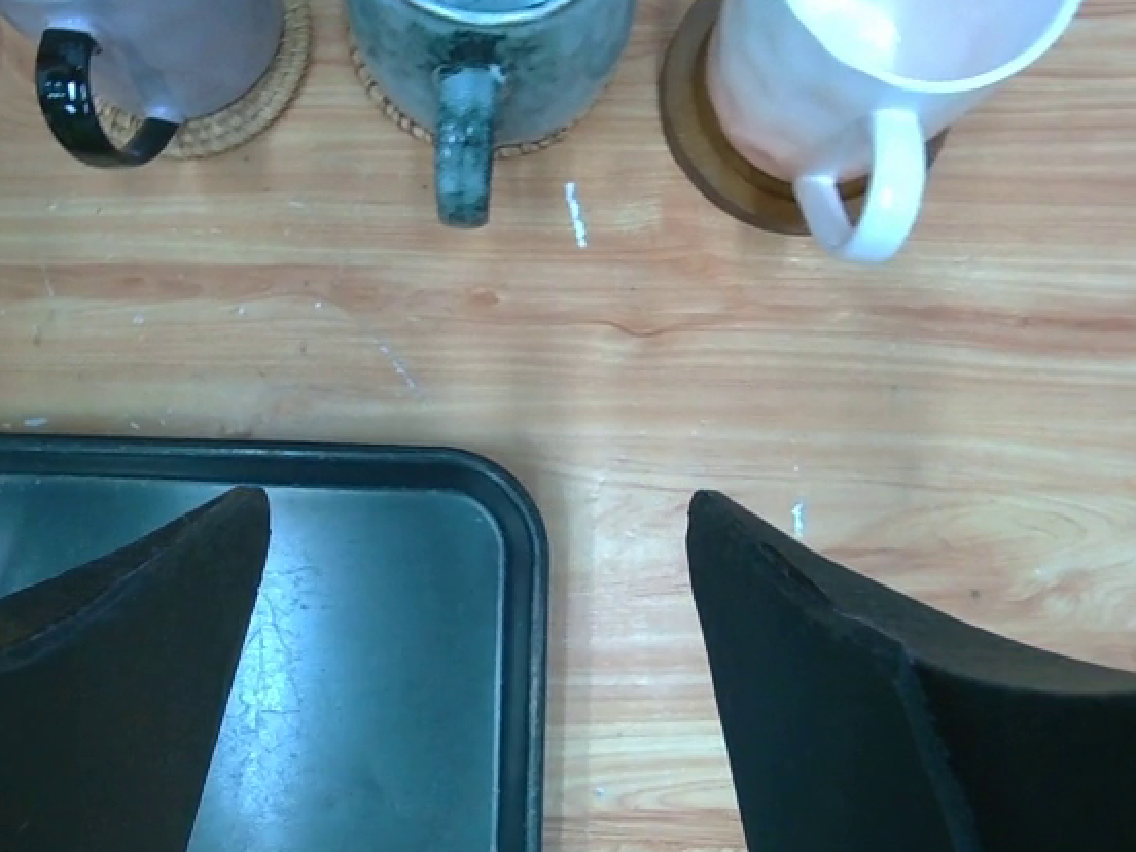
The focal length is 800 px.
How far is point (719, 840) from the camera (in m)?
0.29
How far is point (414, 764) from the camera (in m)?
0.29
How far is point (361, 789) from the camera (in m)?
0.29
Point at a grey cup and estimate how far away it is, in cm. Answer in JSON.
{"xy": [488, 23], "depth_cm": 21.6}
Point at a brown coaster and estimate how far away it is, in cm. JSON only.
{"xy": [223, 130], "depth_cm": 30.3}
